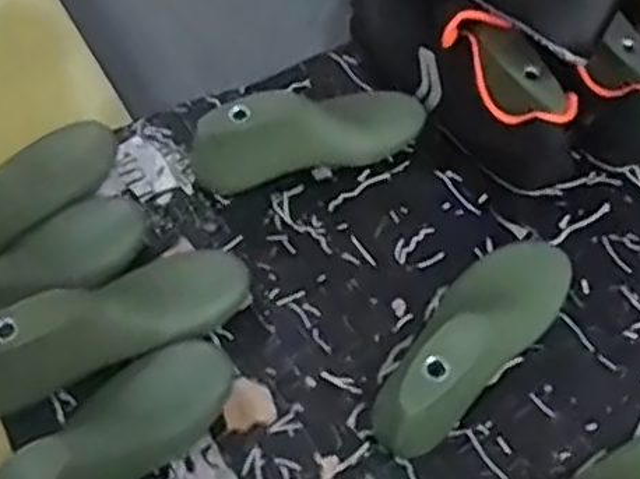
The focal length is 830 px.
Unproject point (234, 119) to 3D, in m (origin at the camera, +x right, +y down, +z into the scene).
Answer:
(-0.064, -0.090, 0.625)

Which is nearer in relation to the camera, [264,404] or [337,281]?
[264,404]

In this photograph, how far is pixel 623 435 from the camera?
56.7 cm

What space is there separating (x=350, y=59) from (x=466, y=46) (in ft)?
0.45

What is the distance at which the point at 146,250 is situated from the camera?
2.077 feet

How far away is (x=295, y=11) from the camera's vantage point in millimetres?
1484

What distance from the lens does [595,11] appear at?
0.58 metres

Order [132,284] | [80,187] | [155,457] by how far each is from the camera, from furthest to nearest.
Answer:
[80,187]
[132,284]
[155,457]

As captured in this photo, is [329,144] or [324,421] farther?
[329,144]

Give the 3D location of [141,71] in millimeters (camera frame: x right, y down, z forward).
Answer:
(-342, -323, 1609)

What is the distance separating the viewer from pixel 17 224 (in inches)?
23.65

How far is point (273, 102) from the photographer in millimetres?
635

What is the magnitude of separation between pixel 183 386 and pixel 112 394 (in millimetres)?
45

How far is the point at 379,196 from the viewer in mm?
681

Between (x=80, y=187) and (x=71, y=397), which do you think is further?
(x=80, y=187)

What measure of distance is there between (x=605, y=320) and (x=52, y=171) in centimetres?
43.3

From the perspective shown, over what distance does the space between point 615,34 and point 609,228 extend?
6.10 inches

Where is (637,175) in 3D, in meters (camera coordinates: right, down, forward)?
(0.268, -0.054, 0.696)

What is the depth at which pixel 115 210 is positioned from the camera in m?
0.65

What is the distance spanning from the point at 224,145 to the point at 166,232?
8.2cm

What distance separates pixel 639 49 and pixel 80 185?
453mm

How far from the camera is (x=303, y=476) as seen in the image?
545 mm

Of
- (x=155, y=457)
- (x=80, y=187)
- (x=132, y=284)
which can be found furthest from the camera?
(x=80, y=187)
